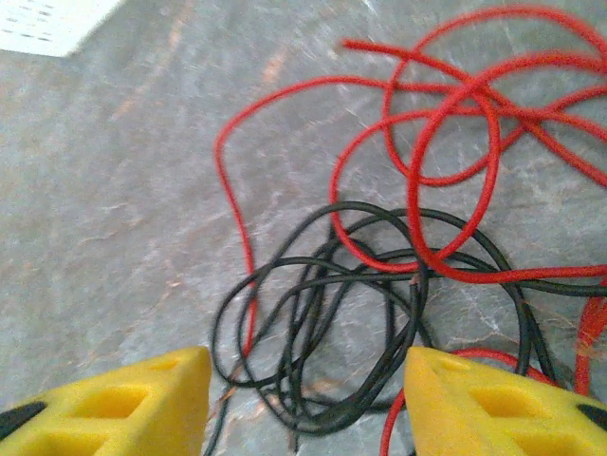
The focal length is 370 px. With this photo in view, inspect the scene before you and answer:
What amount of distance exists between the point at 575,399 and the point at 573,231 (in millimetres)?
73

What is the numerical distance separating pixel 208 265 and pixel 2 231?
41.4cm

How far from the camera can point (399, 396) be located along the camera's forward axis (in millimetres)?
142

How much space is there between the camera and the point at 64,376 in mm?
331

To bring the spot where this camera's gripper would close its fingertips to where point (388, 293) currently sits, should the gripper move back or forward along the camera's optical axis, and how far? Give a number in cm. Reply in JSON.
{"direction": "forward", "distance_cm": 5.6}

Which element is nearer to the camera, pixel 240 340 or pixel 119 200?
pixel 240 340

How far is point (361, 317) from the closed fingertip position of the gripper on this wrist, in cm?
7.3

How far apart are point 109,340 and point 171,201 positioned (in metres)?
0.128

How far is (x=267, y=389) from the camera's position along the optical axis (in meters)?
0.175

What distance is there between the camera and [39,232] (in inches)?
15.61

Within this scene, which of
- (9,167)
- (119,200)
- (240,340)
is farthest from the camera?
(9,167)

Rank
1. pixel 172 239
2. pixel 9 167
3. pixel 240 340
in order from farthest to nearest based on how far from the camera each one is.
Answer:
pixel 9 167 > pixel 172 239 > pixel 240 340

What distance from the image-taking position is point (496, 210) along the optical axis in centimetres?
13.4

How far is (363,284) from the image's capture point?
0.537 ft

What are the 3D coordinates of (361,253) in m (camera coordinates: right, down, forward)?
(0.022, 0.012, 0.152)

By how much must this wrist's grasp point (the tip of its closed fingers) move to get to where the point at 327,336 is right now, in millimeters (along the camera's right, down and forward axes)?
(9, 17, 79)

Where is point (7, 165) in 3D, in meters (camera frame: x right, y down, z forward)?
(-0.395, -0.078, 0.483)

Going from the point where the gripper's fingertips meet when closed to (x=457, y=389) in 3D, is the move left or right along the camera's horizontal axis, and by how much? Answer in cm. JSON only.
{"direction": "right", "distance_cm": 2.8}

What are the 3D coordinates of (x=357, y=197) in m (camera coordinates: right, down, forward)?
(0.023, -0.013, 0.169)

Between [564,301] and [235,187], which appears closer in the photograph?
[564,301]

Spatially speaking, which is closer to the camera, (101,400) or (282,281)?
(101,400)

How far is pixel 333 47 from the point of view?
0.184 metres

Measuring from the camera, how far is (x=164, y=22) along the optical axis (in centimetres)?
28.1

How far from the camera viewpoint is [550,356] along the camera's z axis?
0.395ft

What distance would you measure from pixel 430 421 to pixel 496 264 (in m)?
0.076

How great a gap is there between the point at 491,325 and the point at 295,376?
0.084m
